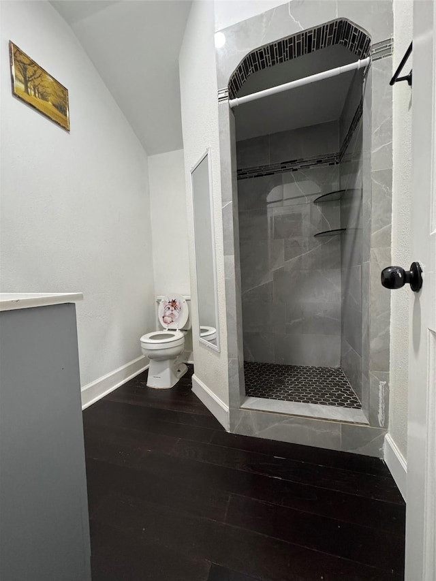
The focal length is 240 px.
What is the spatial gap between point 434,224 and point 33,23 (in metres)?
2.39

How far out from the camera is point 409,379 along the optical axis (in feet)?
1.78

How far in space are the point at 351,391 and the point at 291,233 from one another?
1.38 metres

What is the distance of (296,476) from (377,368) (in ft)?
2.13

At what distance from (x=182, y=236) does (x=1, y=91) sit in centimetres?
159

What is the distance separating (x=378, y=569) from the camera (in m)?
0.77

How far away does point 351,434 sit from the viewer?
1260 mm

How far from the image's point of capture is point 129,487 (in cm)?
111

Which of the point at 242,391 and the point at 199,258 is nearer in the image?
the point at 242,391

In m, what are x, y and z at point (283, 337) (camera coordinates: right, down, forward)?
(0.63, 0.45, 2.35)

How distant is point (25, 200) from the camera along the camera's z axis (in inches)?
57.4

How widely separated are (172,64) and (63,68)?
81 centimetres

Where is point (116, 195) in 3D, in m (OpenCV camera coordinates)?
(-0.92, -0.87, 2.21)

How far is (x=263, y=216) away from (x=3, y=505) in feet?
7.69

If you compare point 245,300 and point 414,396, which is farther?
point 245,300

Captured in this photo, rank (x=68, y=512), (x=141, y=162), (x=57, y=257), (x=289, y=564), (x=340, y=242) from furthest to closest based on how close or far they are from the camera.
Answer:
(x=141, y=162) > (x=340, y=242) > (x=57, y=257) > (x=289, y=564) > (x=68, y=512)

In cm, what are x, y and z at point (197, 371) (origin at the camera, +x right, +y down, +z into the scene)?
(-16, 65, 196)

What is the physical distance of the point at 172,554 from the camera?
835mm

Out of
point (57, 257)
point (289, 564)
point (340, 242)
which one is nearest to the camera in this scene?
point (289, 564)

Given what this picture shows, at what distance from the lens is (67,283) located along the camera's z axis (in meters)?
1.73

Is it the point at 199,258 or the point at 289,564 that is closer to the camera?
the point at 289,564

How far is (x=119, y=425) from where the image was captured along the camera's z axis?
1.59 m

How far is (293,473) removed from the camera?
1154 millimetres
